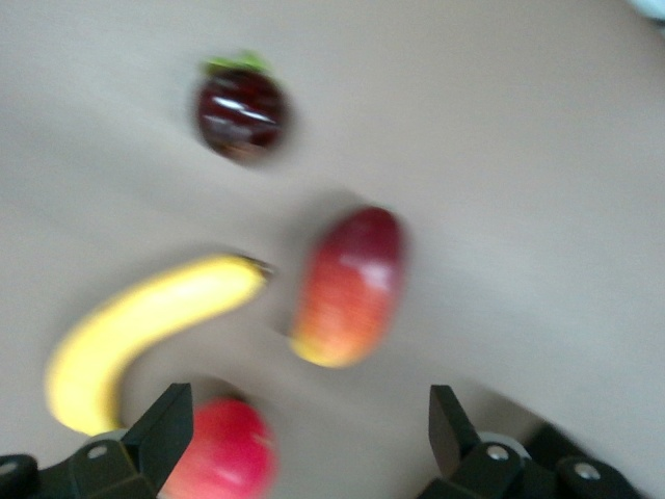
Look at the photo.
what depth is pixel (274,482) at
The camera is 34.7 centimeters from pixel (274,482).
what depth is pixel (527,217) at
The camera is 32.5 centimeters from pixel (527,217).
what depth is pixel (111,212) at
The camera is 28.7 centimeters from pixel (111,212).
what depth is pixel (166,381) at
The camera is 31.8 centimeters from pixel (166,381).
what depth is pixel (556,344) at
The camera is 35.3 centimeters from pixel (556,344).
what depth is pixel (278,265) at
The camera is 31.0 centimeters from pixel (278,265).
